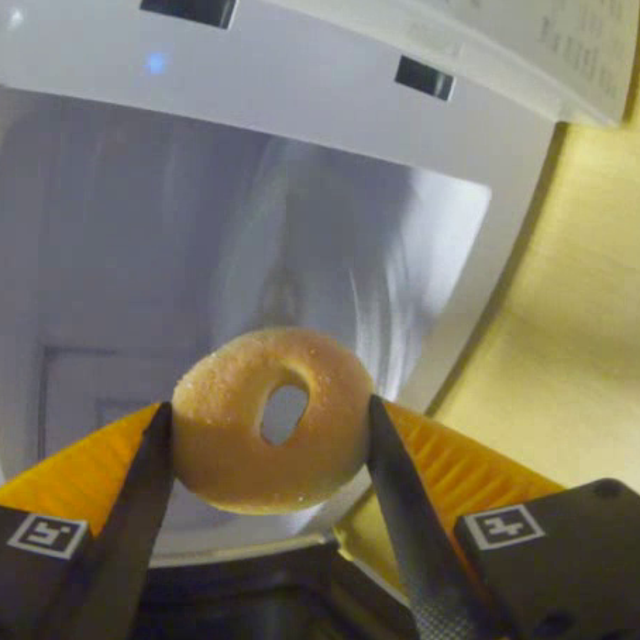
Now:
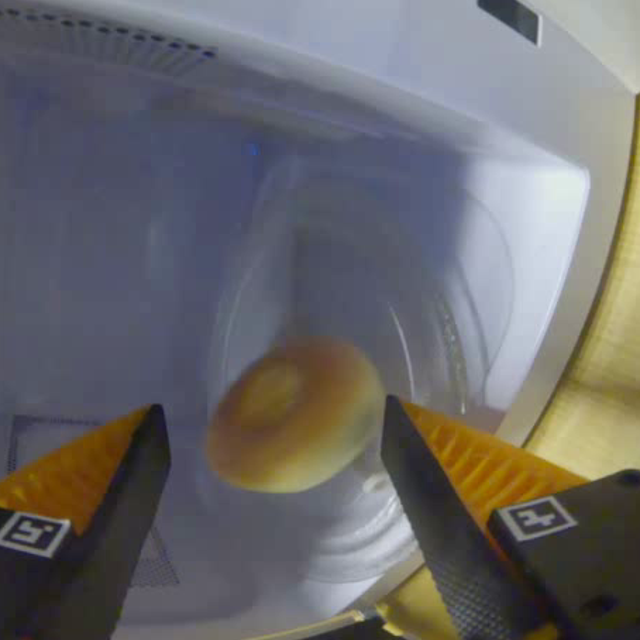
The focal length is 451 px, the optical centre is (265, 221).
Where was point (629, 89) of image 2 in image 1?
[548, 119]
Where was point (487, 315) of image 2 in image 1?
[415, 279]
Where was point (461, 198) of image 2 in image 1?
[406, 189]
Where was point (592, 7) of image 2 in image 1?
[498, 75]
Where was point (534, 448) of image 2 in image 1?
[456, 388]
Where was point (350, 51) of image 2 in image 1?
[298, 126]
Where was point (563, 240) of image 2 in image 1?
[470, 232]
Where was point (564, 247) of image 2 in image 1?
[470, 237]
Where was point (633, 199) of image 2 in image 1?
[549, 203]
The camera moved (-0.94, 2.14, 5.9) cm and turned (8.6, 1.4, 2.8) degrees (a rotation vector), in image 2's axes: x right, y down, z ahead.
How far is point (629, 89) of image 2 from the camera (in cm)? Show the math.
Same point in image 1: (548, 119)
Lens distortion: too large to triangulate
Estimated depth ~ 11.1 cm
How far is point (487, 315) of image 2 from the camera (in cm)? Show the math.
Same point in image 1: (415, 279)
Lens distortion: too large to triangulate
Estimated depth ~ 14.3 cm
